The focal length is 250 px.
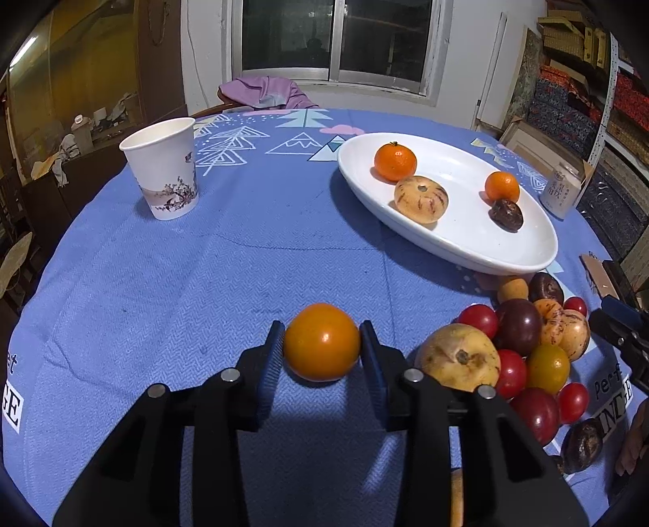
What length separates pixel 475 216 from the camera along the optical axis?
0.225 metres

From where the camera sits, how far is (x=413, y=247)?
0.193m

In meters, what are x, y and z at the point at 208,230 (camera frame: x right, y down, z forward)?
(-0.094, -0.031, 0.194)

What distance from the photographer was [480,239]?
0.198 metres

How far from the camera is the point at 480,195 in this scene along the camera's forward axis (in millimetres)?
260

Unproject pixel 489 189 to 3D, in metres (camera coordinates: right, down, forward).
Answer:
(0.201, -0.093, 0.238)

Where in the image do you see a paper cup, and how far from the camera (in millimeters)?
(162, 174), 168 millimeters

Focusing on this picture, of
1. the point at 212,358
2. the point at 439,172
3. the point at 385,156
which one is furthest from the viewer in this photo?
the point at 439,172

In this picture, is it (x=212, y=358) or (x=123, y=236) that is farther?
(x=123, y=236)

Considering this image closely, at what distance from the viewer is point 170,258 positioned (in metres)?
0.169

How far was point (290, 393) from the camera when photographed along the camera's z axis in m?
0.115

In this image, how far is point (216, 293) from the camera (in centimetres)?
15.2

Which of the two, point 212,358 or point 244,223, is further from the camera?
point 244,223

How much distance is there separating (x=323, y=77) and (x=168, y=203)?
52.78 inches

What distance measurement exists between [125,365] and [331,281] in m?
0.146

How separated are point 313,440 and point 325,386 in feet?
0.099

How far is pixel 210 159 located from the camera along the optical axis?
0.957ft

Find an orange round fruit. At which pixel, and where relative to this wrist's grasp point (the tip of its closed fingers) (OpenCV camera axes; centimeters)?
(322, 344), offset (0.1, -0.2, -2.9)

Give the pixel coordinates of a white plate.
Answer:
[458,239]

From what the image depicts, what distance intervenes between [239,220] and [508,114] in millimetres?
1741
